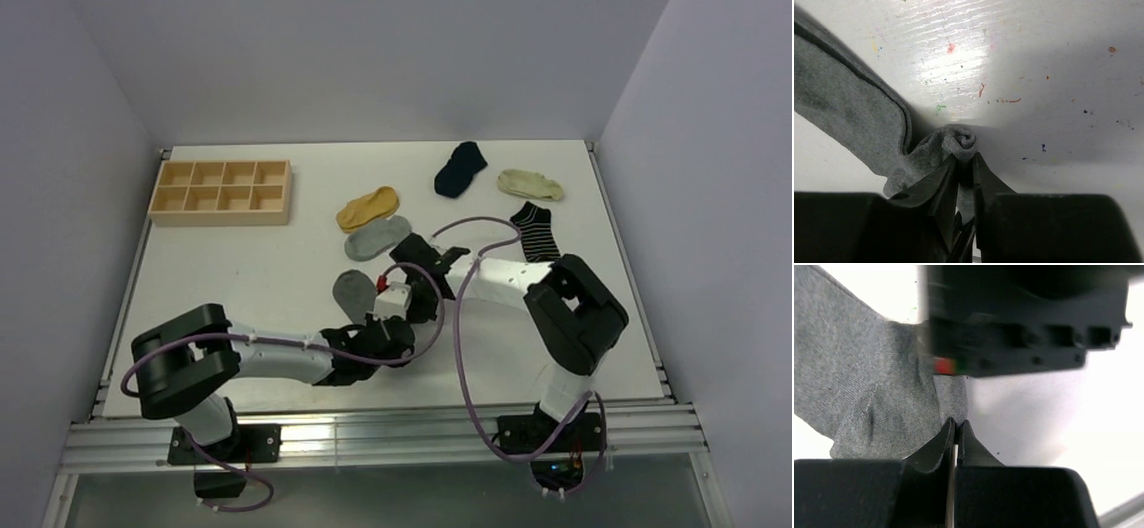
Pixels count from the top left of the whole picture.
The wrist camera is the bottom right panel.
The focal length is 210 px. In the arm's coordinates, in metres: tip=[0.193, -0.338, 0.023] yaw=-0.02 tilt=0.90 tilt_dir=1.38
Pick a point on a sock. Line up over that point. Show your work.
Sock: pixel (859, 375)
Going straight down, the gripper lands at: (957, 421)
Gap right in the image ≈ -0.069 m
Gap up in the image ≈ 0.033 m
Image right, in the arm's axes = (cos(yaw), sin(yaw)) = (cos(-0.02), sin(-0.02)) = (1.000, -0.020)
Image up, in the arm's axes = (-sin(yaw), cos(yaw)) = (0.020, 1.000)
Move = gap right × image right + gap up × image up = -0.069 × (1.000, -0.020) + 0.033 × (0.020, 1.000) = (-0.068, 0.034) m
New position = tip + move = (0.193, -0.338) + (-0.068, 0.034) = (0.125, -0.304) m
Length of the move = √((-0.068)² + 0.034²) = 0.076 m
Lined up before the move (within 0.02 m)? 0.076 ≥ 0.02, so no
